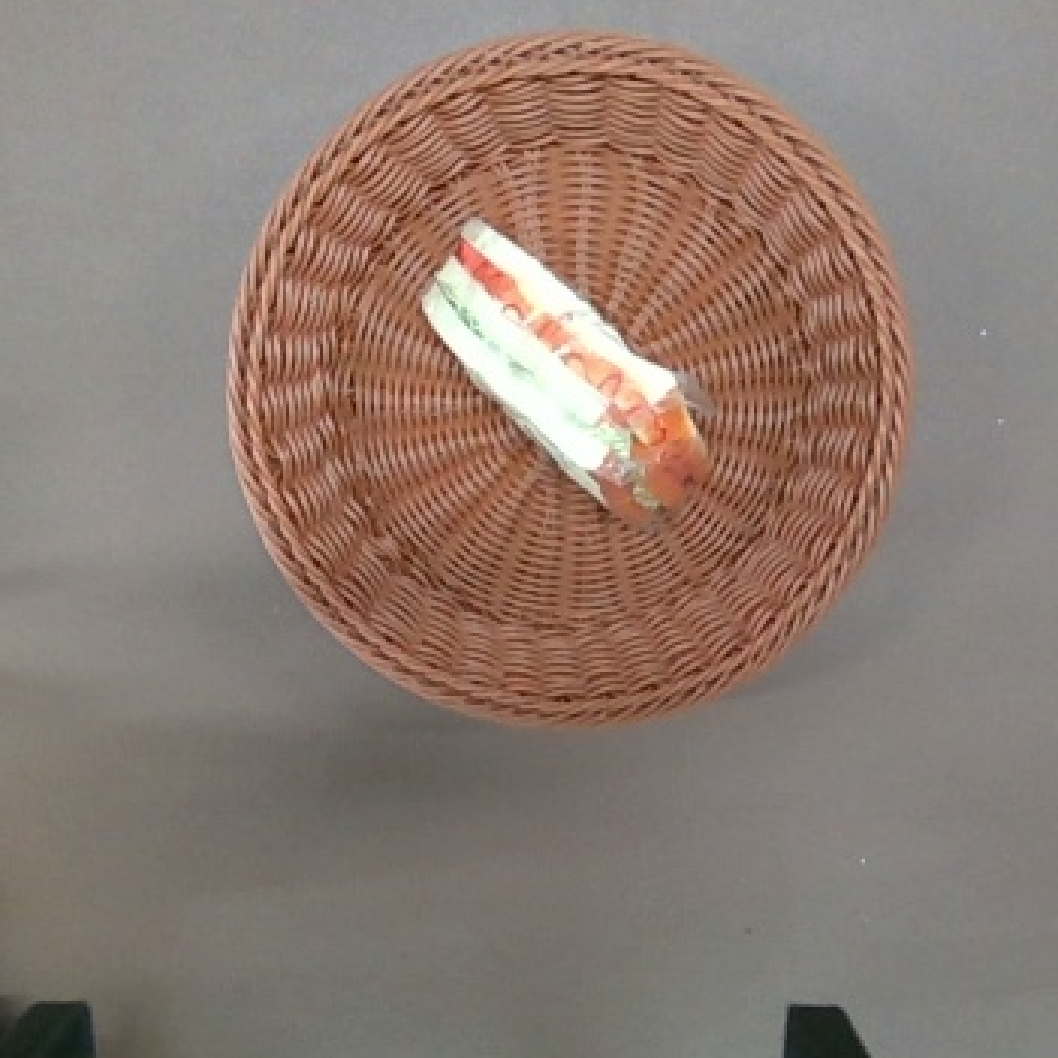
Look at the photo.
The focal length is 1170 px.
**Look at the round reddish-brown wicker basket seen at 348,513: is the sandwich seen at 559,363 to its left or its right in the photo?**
Right

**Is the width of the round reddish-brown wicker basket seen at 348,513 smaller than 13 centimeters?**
No

